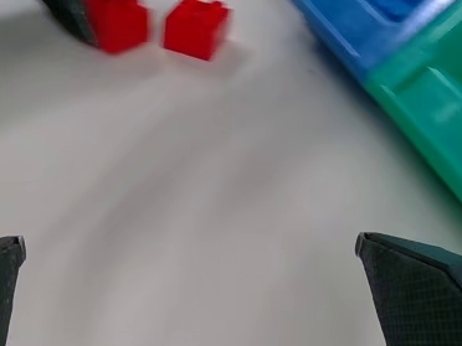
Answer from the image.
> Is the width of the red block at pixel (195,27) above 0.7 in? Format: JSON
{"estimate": true}
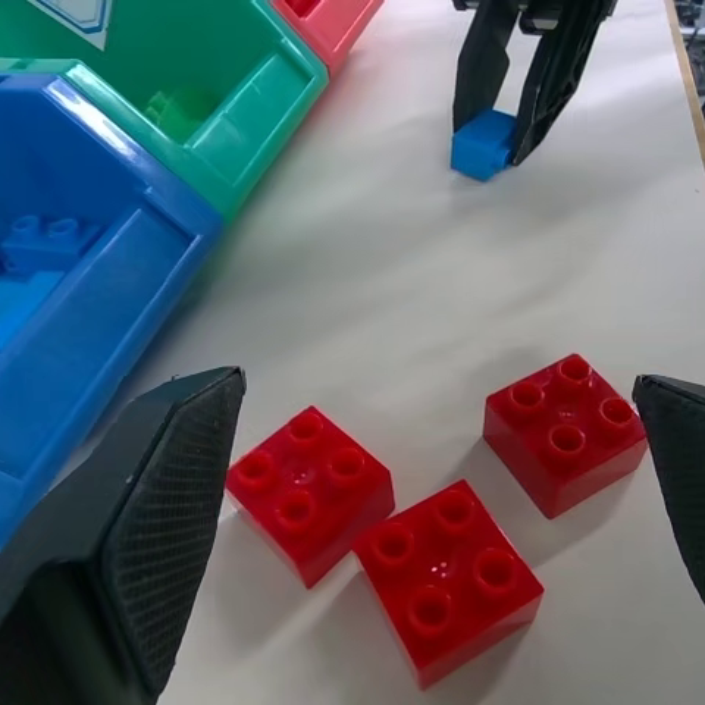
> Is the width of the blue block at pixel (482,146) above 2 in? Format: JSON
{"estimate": false}
